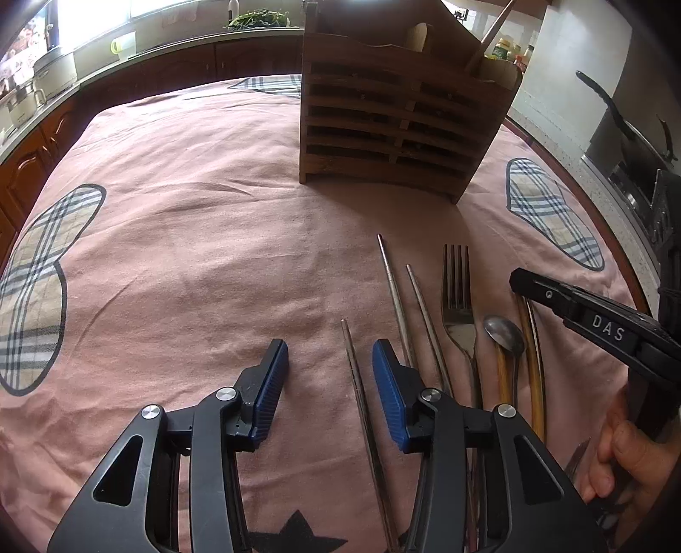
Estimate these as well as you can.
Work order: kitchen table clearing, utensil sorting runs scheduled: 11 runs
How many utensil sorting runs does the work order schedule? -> 11 runs
Determine whether the surface at (x=118, y=252) or the surface at (x=382, y=483) is closer to the camera. -> surface at (x=382, y=483)
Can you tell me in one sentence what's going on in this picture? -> A gripper with two blue-padded jaws points at a pink-covered table where thin sticks, a fork, a spoon and other utensils lie in front of a slatted wooden holder, with a kitchen behind.
From the camera, how far is the slatted wooden utensil holder at (x=383, y=119), in mm? -> 149
Which has the larger depth value, the spoon at (x=505, y=334) or the surface at (x=161, y=172)? -> surface at (x=161, y=172)
i need the depth for the fork at (x=458, y=298)
Answer in mm. -> 151
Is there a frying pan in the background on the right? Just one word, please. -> Yes
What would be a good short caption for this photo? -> Utensils laid out on a pink tablecloth in a kitchen.
